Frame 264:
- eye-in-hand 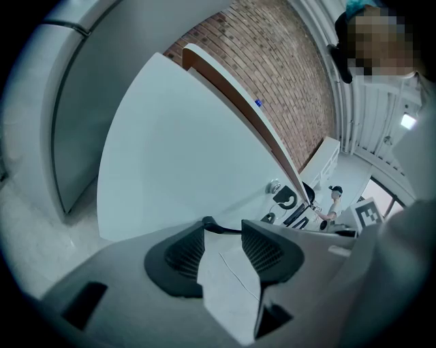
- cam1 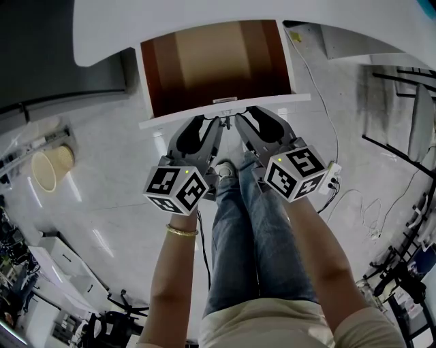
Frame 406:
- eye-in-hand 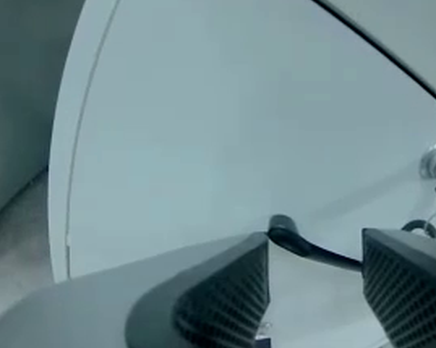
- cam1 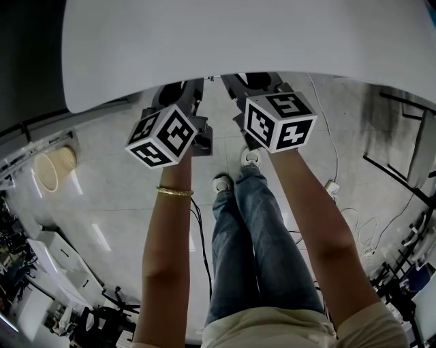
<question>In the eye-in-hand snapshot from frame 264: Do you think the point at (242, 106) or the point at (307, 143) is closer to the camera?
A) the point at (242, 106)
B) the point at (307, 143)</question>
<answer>A</answer>
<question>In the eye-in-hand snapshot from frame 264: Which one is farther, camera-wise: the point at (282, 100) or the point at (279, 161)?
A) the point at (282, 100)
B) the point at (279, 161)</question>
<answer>A</answer>
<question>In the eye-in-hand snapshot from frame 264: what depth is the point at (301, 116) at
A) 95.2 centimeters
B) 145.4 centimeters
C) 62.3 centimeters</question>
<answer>A</answer>
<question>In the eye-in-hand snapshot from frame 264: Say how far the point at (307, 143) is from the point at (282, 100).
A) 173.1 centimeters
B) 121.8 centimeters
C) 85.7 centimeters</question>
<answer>C</answer>
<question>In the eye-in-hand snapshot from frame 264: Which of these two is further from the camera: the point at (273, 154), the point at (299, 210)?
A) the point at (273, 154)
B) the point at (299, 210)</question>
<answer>B</answer>
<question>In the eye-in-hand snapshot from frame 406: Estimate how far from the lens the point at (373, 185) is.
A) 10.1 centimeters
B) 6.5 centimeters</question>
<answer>A</answer>
